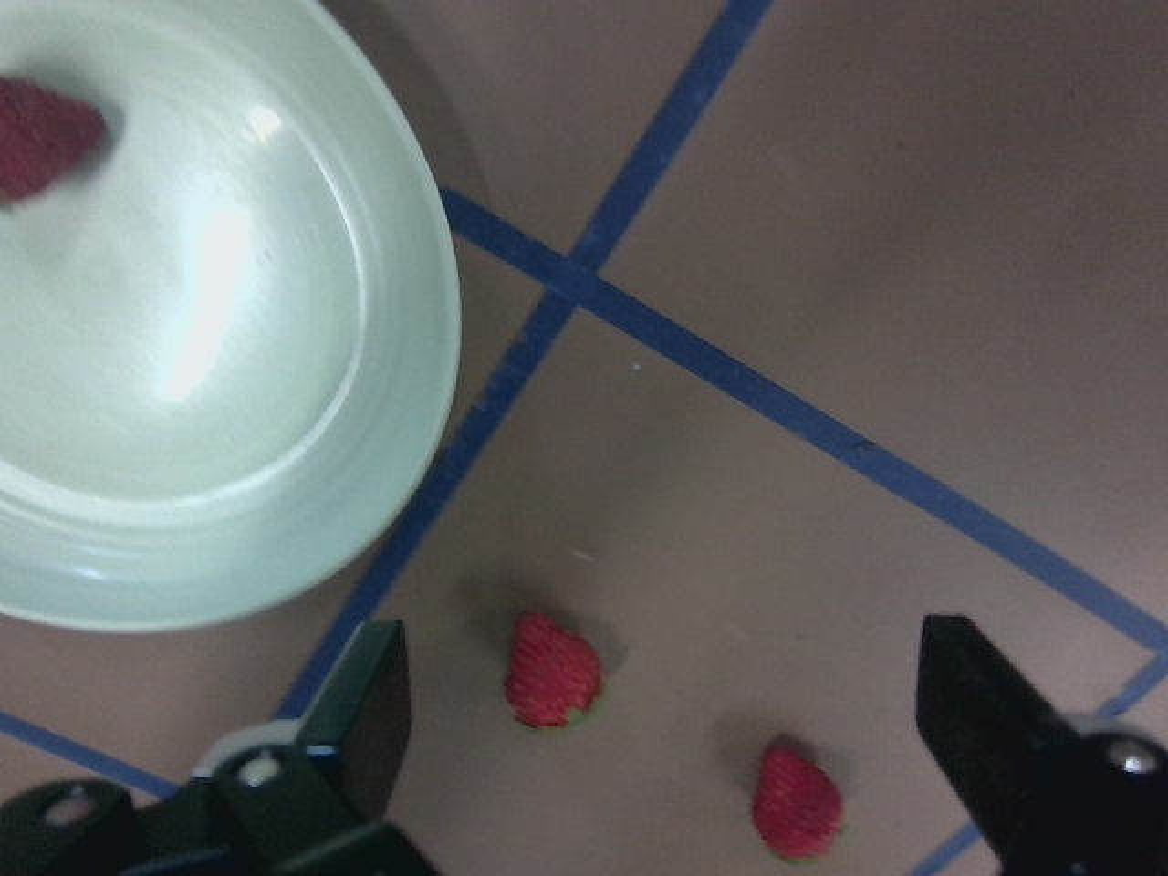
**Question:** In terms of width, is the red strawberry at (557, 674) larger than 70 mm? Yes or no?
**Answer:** No

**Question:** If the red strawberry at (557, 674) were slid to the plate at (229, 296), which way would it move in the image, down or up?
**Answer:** Up

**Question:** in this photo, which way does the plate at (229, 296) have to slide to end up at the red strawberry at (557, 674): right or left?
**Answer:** Right

